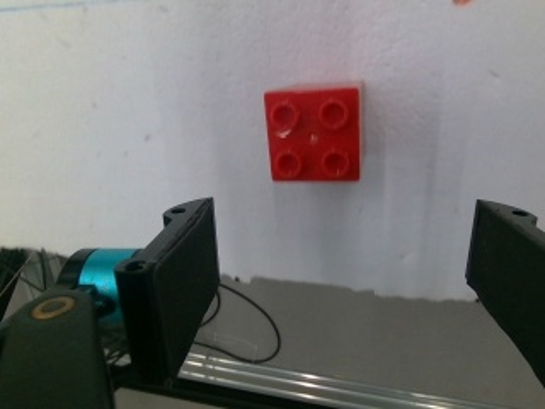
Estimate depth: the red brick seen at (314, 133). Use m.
0.120 m

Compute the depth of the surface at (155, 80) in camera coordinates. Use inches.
6.8 in

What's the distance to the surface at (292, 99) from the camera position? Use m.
0.118 m

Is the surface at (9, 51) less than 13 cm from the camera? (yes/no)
No

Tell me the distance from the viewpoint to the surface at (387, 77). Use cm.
14.3 cm

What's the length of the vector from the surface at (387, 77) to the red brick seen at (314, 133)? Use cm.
4.8 cm

